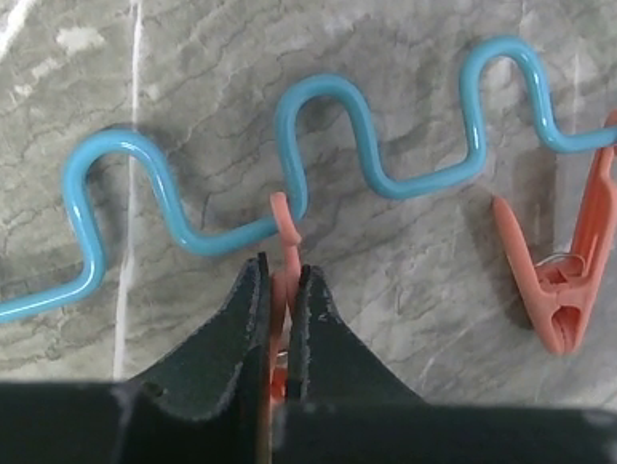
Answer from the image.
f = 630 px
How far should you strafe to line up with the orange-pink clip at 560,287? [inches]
right by 3.1
